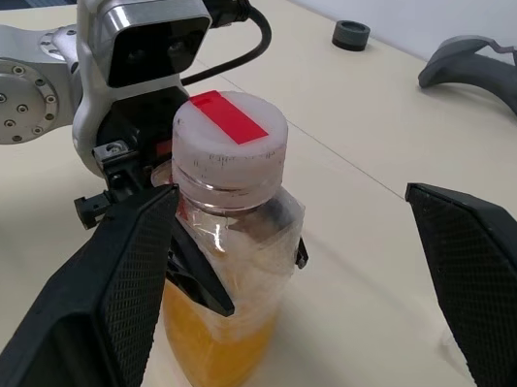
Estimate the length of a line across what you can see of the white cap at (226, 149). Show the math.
True size ≈ 3.7 cm
Edges: (172, 147), (285, 153)
Size in pixels = √((285 - 172)² + (153 - 147)²) = 113 px
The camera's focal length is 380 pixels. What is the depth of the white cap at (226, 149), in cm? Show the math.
Depth = focal length · true size / size in pixels = 380 · 3.7 / 113 = 12.4 cm
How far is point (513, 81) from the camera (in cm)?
55.5
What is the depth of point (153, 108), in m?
0.181
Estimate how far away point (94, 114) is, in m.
0.181
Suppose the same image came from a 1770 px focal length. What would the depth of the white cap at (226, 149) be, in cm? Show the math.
Depth = focal length · true size / size in pixels = 1770 · 3.7 / 113 = 58.0 cm
